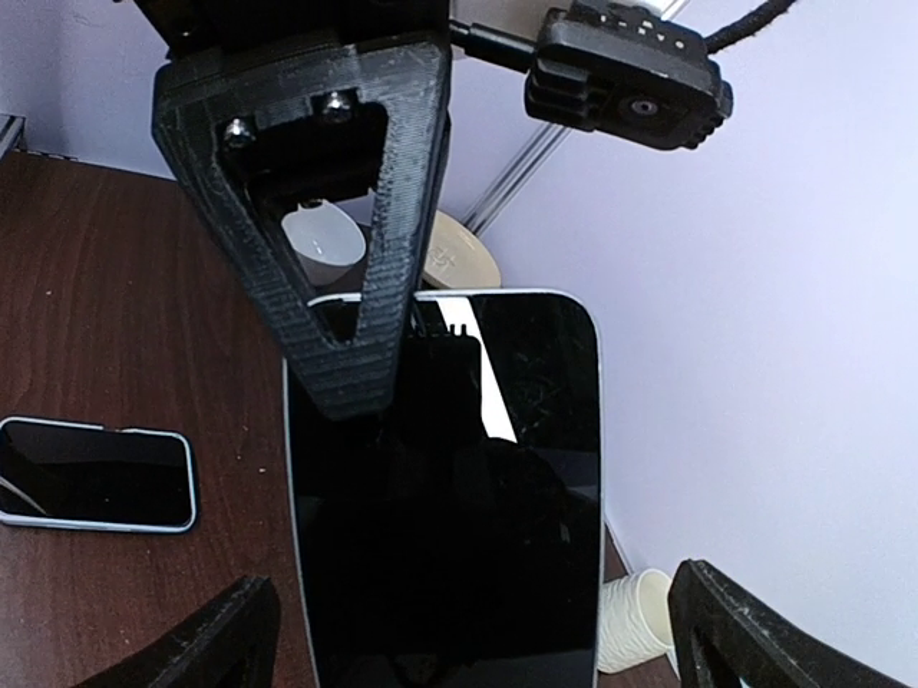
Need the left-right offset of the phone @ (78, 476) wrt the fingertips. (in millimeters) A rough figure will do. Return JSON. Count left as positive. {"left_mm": 262}
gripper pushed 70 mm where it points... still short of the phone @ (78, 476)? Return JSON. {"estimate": true}
